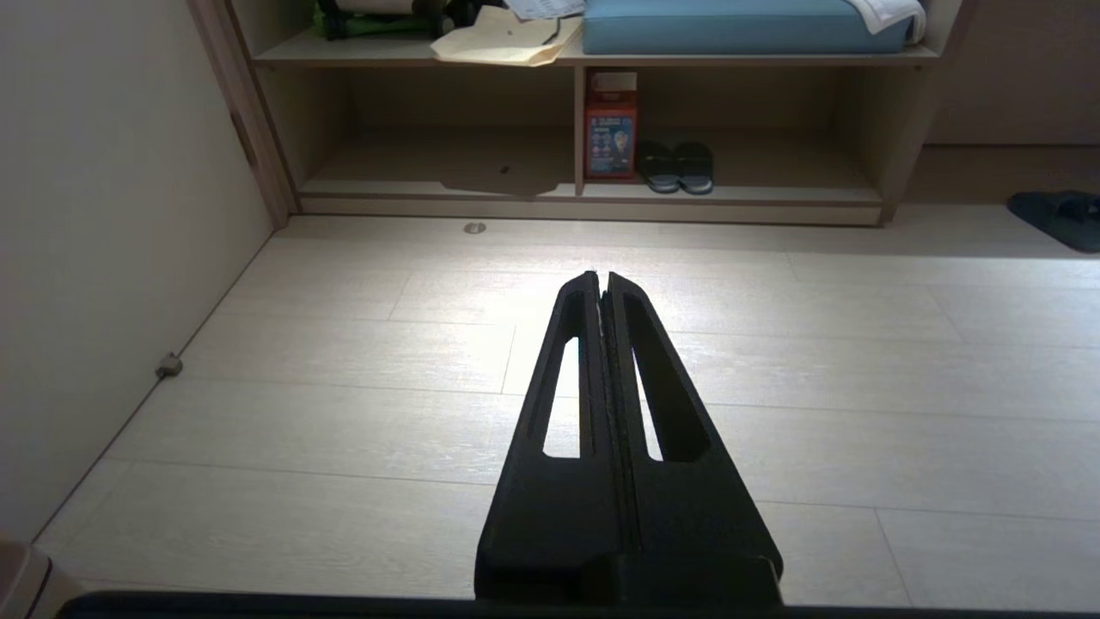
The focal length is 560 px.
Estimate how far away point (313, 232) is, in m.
1.512
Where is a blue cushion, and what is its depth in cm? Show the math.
Position in the image: (632, 27)
Endpoints: (583, 27), (908, 27)
Size in pixels = 908 − 583 = 325 px
Physical size ≈ 69.8 cm
Distance = focal length × physical size / size in pixels = 560 × 69.8 / 325 = 120.3 cm
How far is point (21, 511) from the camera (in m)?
0.859
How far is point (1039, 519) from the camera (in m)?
0.830
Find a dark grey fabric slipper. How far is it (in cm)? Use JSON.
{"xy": [693, 153], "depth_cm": 159.3}
